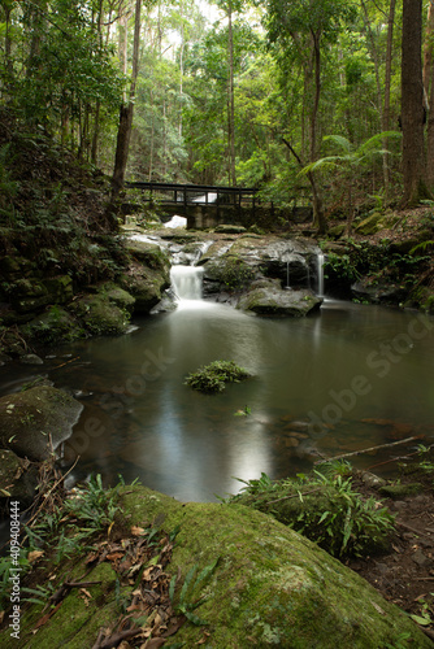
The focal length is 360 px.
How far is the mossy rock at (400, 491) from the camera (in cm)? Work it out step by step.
Opposite edges: (378, 490), (423, 488)
True size: about 31.1 cm
Apparent size = sqrt((423 - 378)^2 + (490 - 488)^2) = 45 px
Depth = focal length * true size / apparent size = 360 * 31.1 / 45 = 248.8 cm
